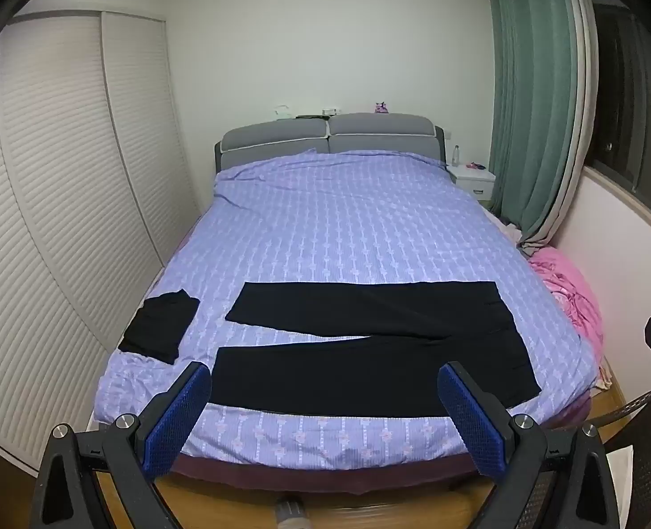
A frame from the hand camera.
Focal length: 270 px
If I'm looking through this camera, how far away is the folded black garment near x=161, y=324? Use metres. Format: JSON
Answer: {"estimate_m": 0.78}
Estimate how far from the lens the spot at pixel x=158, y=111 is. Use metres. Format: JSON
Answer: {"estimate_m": 1.76}
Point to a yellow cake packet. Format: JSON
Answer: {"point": null}
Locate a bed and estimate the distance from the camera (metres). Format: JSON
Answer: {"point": [328, 215], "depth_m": 1.30}
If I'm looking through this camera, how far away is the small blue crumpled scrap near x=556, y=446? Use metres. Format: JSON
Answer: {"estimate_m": null}
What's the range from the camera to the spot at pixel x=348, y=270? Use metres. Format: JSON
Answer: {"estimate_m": 0.95}
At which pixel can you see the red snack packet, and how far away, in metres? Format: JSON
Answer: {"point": null, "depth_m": null}
